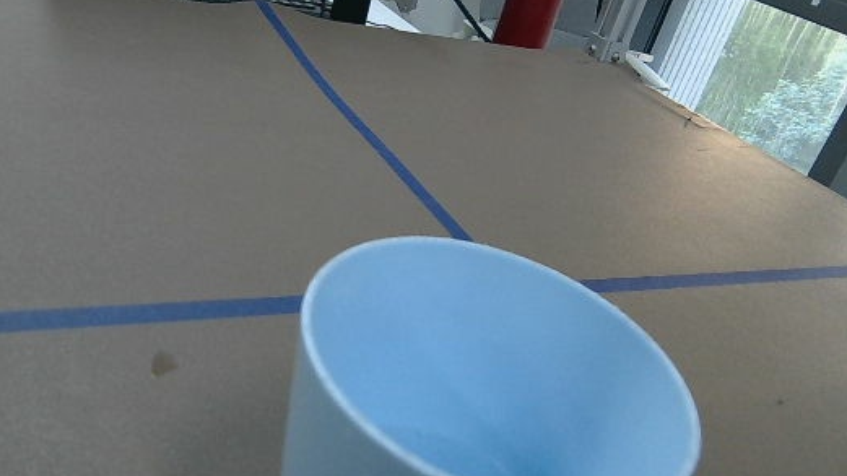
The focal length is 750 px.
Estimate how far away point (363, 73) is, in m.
0.557
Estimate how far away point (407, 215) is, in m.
0.373
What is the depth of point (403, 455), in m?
0.111
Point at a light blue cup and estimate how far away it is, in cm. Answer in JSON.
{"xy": [491, 432], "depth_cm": 18.7}
